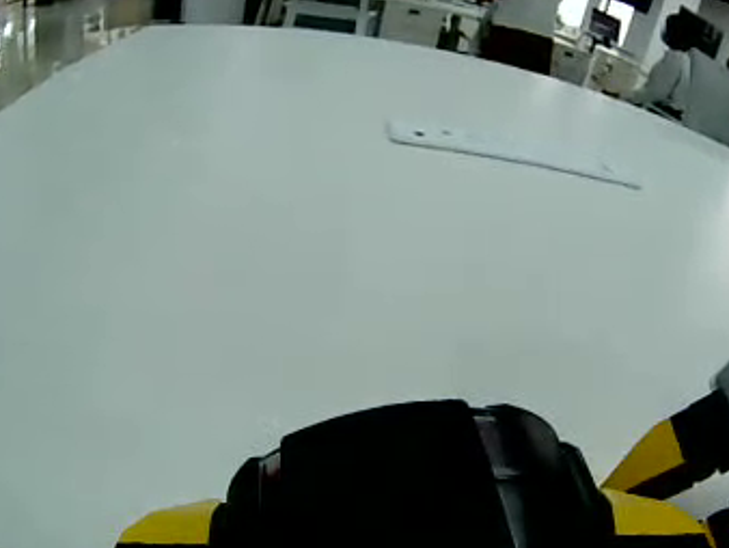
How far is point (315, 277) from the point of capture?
23.4 cm

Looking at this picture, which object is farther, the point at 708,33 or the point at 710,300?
the point at 708,33

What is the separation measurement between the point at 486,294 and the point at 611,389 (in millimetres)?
85

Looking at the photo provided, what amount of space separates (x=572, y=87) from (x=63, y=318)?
3.435ft

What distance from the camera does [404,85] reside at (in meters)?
0.57

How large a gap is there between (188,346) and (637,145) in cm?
71.4

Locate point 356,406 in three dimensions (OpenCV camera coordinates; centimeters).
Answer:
(-0.4, 5.2, 17.5)

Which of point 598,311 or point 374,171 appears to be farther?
point 374,171

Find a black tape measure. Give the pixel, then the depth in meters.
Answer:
(400,521), 0.065 meters

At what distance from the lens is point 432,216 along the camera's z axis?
301 millimetres

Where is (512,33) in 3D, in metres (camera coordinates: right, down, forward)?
(0.804, -1.397, 2.275)

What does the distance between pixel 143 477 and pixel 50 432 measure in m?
0.04

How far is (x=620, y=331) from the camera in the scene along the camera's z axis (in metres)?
0.24

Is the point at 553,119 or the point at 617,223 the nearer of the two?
the point at 617,223

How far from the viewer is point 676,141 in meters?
0.77

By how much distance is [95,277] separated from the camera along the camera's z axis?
0.21 m

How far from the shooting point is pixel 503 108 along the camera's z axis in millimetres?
579

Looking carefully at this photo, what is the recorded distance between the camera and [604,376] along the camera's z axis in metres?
0.21
